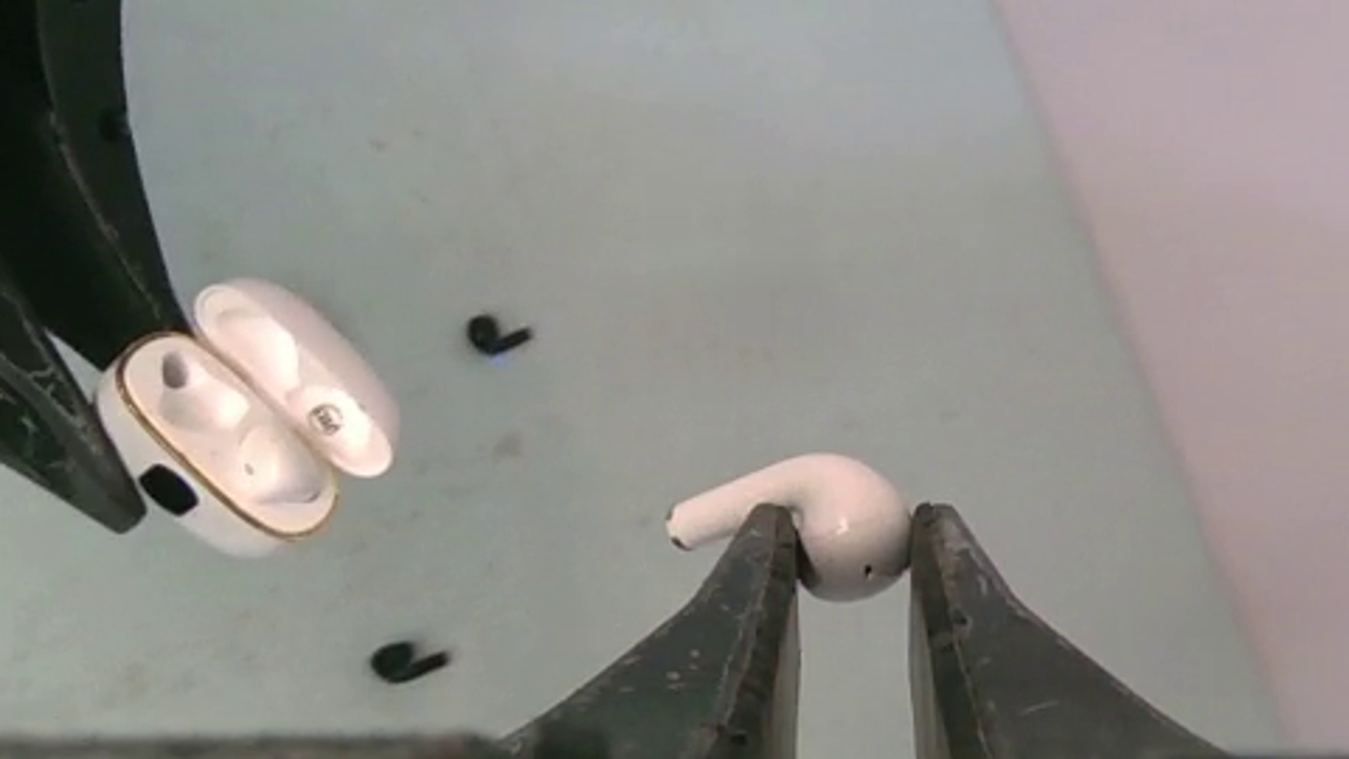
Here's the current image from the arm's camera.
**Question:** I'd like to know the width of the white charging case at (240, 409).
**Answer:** Around 5 centimeters.

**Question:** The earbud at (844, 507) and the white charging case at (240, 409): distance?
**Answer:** Around 17 centimeters.

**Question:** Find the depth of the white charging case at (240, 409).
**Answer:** Around 26 centimeters.

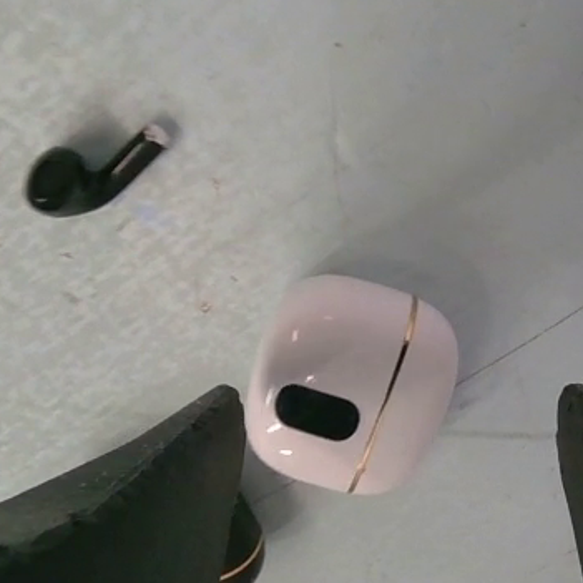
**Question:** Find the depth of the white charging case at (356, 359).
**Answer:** Around 15 centimeters.

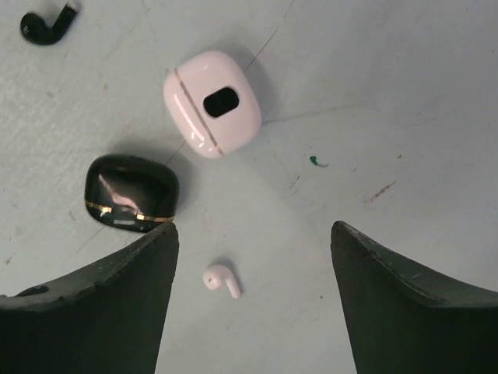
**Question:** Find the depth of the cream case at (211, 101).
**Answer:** Around 17 centimeters.

